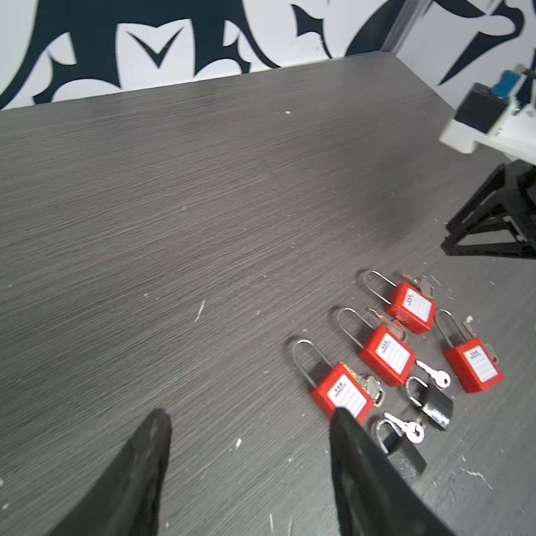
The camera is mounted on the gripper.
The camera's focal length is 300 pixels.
[request] In a straight line, how far is the key at (442, 378) from the fingertips (meters)? Roughly is fine. Format: JSON
[reply] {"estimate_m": 0.33}
[request] In a straight line, how far is the red padlock at (385, 354) from the fingertips (meters)? Roughly is fine. Format: JSON
[reply] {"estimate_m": 0.26}
[request] In a straight line, how far is the white label at (344, 393) from the fingertips (meters)? Roughly is fine. Format: JSON
[reply] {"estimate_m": 0.22}
